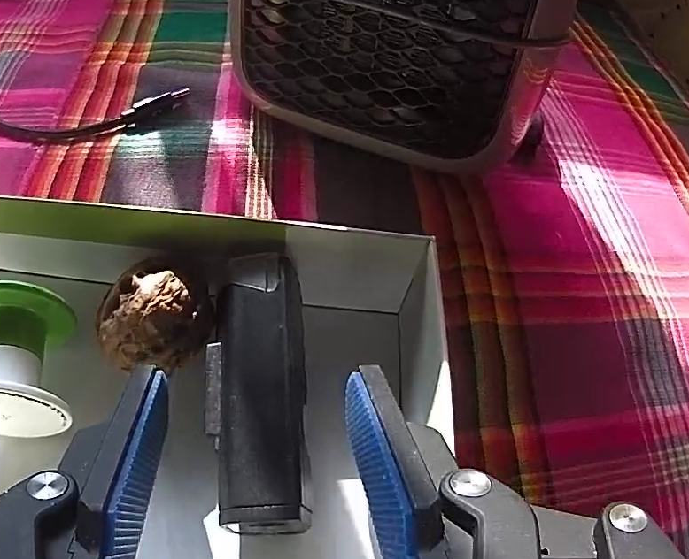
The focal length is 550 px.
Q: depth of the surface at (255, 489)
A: Roughly 10.5 cm.
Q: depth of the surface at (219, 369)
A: Roughly 12.3 cm.
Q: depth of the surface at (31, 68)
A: Roughly 21.5 cm.
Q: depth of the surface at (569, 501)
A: Roughly 13.7 cm.
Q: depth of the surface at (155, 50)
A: Roughly 23.4 cm.
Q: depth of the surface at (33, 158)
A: Roughly 18.0 cm.
